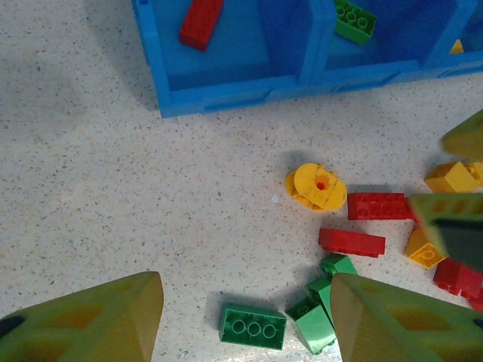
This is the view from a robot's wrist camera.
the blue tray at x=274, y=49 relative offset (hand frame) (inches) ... 1.2 to the right, 2.1 up and 11.9 forward
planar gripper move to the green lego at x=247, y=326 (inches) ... 0.1 to the right and 7.4 down
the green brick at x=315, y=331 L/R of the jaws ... right
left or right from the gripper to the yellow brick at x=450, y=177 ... right
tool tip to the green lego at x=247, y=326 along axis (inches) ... 5.0
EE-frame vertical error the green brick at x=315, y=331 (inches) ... 7.6 down
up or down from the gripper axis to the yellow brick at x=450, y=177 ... down
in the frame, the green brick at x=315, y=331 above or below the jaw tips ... below
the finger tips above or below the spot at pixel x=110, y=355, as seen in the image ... above
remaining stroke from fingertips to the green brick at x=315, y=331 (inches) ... 4.9
